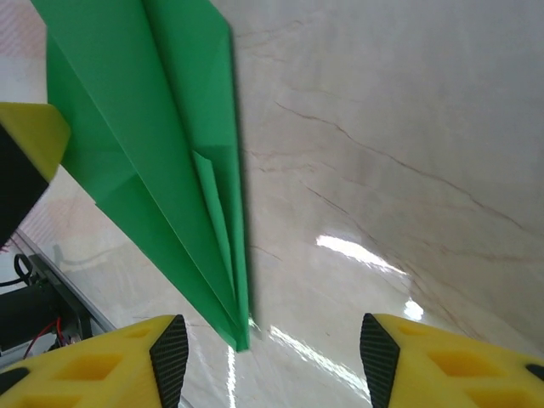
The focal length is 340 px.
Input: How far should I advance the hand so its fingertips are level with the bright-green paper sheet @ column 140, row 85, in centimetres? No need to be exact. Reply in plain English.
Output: The axial distance from the jaws to the bright-green paper sheet @ column 140, row 85 is 8 centimetres.
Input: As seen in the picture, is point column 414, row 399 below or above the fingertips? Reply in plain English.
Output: In the picture, point column 414, row 399 is below the fingertips.
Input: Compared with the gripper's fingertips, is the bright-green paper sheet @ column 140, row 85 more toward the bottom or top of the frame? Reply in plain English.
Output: The bright-green paper sheet @ column 140, row 85 is closer to the top edge than the gripper's fingertips.
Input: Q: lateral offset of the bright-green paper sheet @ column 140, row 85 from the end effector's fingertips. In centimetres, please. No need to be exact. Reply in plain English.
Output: With respect to the gripper tips, the lateral displacement of the bright-green paper sheet @ column 140, row 85 is 5 centimetres left.
